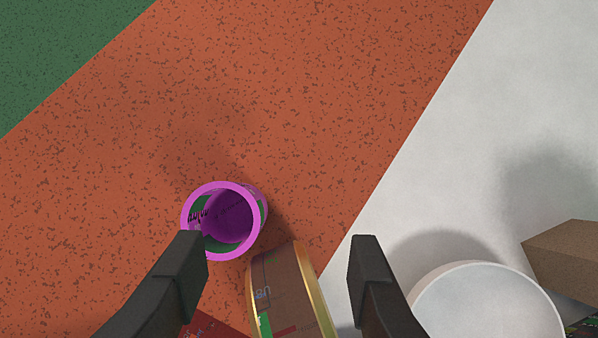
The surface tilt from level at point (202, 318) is 56 deg.
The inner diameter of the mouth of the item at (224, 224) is 3.4 centimetres.
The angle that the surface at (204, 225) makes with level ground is 90 deg.
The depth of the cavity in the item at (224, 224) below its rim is 5.8 centimetres.
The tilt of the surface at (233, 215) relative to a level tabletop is 0 deg.
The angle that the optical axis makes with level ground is 86 deg.
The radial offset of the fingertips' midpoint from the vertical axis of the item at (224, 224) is 3.2 centimetres.
